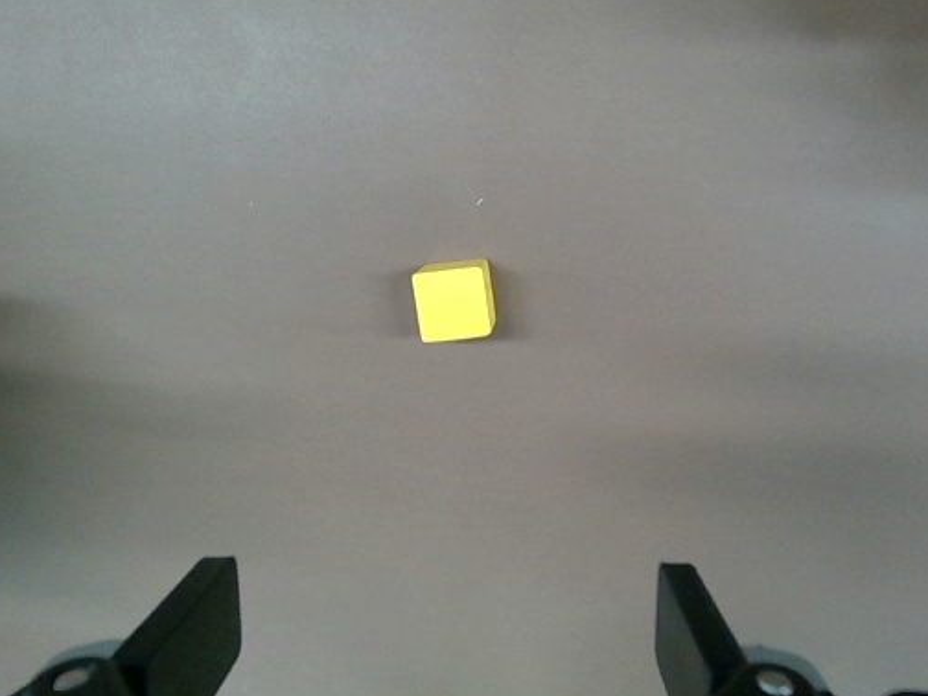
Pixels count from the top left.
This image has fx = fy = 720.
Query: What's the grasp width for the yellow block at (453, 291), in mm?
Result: It measures about 52 mm.
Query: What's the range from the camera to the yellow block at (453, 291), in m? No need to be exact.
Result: That's 0.49 m.
